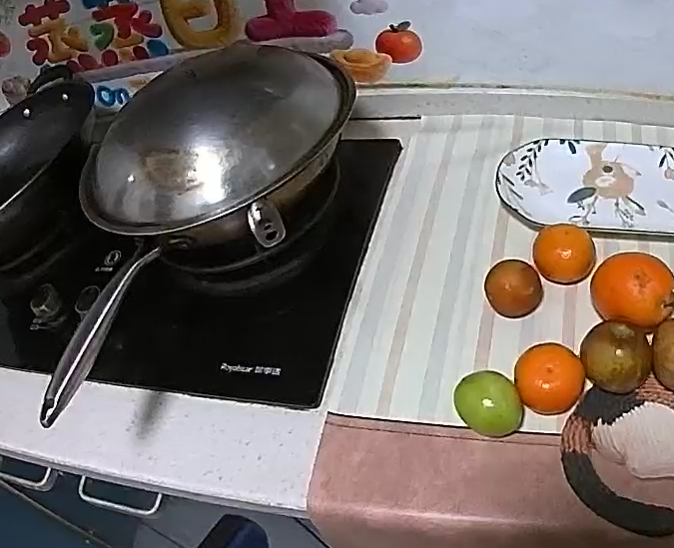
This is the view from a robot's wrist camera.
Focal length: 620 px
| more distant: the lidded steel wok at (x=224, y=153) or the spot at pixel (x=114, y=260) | the spot at pixel (x=114, y=260) |
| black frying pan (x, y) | (x=4, y=173) |
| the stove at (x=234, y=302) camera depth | 69.1 centimeters |
